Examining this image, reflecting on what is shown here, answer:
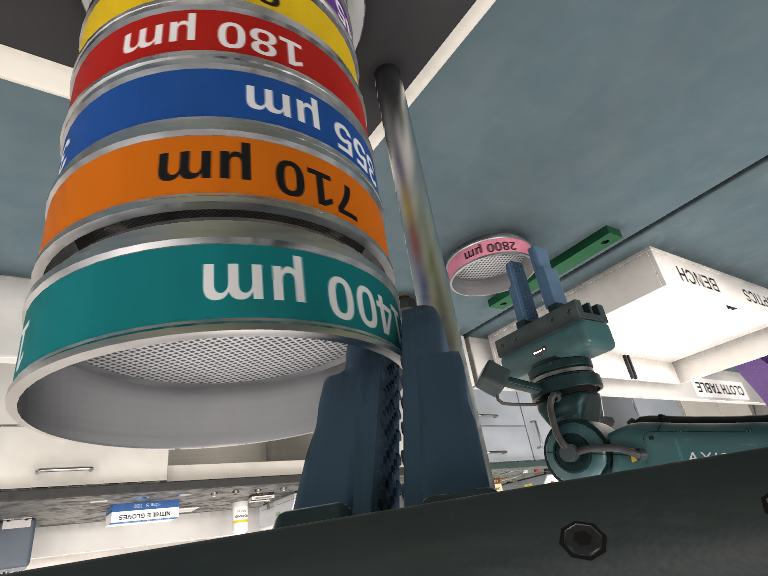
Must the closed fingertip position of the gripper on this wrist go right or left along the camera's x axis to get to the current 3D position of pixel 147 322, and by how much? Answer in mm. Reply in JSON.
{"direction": "left", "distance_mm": 52}

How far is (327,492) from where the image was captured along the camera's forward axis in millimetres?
86

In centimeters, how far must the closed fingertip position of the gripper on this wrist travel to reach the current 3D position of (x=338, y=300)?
4.0

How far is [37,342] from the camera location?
10.8 cm

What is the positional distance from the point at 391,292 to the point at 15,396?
0.094 metres

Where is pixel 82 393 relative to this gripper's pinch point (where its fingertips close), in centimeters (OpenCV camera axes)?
(-10.0, 1.8, 0.6)

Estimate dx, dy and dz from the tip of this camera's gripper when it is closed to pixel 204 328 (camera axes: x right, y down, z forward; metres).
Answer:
(-0.041, -0.008, -0.053)

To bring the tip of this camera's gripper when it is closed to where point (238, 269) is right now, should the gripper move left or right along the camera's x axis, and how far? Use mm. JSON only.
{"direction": "left", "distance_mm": 36}

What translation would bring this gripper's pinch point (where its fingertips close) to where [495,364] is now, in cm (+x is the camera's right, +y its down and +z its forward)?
(10.1, 5.7, 32.3)

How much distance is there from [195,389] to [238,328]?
0.105m

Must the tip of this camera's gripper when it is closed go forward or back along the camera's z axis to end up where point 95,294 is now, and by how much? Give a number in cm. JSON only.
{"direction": "back", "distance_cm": 4.7}

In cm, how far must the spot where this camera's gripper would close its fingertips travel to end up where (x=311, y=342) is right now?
3.6

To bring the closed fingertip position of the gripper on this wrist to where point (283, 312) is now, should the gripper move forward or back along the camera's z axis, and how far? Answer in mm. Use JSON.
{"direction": "back", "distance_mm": 45}

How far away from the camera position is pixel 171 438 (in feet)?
0.587

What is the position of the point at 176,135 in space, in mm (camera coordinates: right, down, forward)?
(-51, -38, 124)

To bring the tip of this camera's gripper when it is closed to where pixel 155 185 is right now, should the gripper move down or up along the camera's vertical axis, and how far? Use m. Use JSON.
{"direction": "up", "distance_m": 0.040}

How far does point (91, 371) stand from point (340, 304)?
0.099 meters

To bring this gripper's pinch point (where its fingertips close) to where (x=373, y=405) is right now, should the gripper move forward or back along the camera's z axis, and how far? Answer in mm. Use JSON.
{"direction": "back", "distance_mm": 44}

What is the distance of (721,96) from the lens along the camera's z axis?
0.437m

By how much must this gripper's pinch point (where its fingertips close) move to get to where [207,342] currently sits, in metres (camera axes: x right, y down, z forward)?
(-0.061, 0.002, 0.006)
